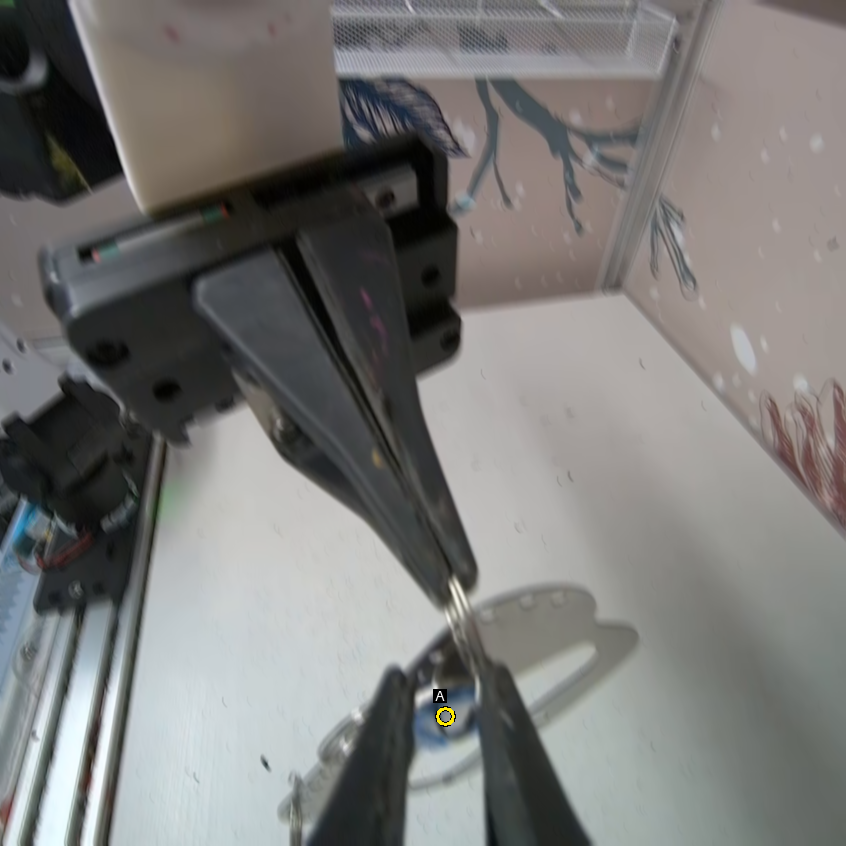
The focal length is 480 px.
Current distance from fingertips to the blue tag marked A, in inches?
0.5 in.
